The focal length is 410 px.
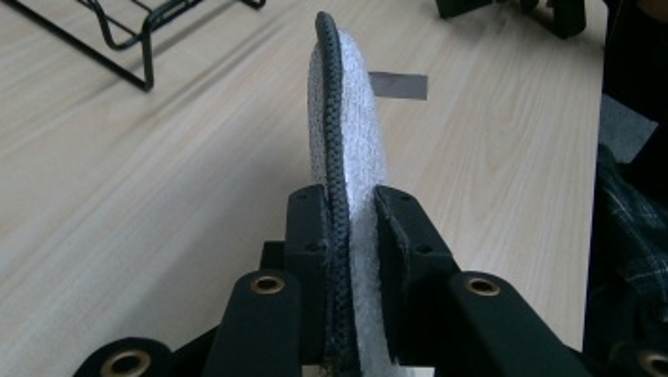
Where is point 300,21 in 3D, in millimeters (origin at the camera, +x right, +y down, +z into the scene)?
(-23, -113, 280)

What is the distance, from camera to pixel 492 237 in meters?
0.226

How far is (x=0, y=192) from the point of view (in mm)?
156

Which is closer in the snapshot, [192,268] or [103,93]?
[192,268]

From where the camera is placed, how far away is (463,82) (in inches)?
11.81

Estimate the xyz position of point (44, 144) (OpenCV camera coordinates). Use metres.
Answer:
(-0.126, -0.019, 0.173)

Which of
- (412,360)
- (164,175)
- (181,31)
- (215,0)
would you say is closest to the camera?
(412,360)

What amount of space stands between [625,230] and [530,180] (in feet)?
0.366

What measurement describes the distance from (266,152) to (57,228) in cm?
9.8

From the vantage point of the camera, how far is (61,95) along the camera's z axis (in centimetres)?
18.9

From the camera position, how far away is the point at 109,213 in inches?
6.53

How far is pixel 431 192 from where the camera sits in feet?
0.755

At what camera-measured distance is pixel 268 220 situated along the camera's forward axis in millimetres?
188

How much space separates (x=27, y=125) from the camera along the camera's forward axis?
0.175m

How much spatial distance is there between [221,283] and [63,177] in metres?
0.081

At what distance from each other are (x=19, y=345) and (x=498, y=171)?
24.9 cm

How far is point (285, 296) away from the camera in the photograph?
0.223 feet

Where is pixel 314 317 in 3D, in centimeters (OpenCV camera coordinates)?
(-0.4, 2.5, 8.0)

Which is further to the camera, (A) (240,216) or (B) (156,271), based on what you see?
(A) (240,216)

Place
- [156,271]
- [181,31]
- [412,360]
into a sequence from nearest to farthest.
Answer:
[412,360], [156,271], [181,31]

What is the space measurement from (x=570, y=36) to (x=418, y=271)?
409mm

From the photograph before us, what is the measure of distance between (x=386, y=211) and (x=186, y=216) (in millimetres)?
111

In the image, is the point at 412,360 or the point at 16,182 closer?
the point at 412,360
